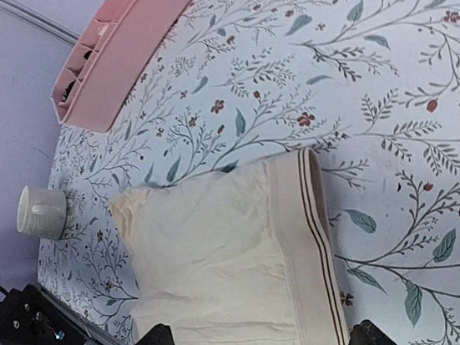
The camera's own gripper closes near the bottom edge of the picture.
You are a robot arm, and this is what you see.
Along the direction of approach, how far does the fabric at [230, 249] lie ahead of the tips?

For the fingertips to be even with the fabric at [230, 249], the arm must advance 12.4 cm.

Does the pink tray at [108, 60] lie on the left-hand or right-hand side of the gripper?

The side of the gripper that the pink tray at [108, 60] is on is the left.

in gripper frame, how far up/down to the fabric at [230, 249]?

The TCP, moving up or down in the tool frame to center on the fabric at [230, 249], needs to go 5.1 cm down.

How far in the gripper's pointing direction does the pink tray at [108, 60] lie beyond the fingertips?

Measured along the approach axis, the fingertips are short of the pink tray at [108, 60] by 33.5 cm.

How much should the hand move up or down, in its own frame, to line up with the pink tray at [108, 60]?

In the gripper's frame, the vertical correction needed to align with the pink tray at [108, 60] is 11.5 cm up.

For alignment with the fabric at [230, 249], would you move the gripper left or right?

With the gripper as reference, the fabric at [230, 249] sits to the left.

